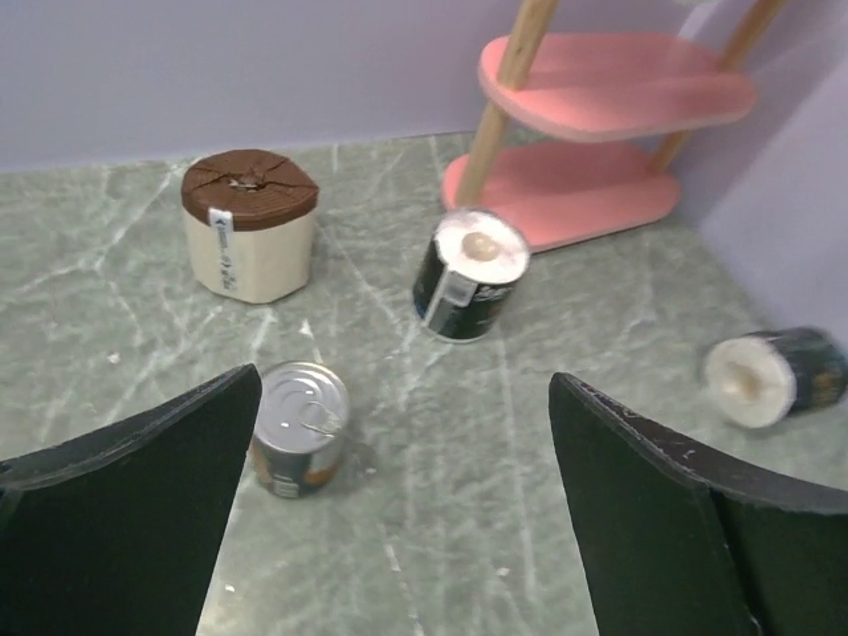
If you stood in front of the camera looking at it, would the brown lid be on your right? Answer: Yes.
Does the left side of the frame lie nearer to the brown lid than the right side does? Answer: Yes.
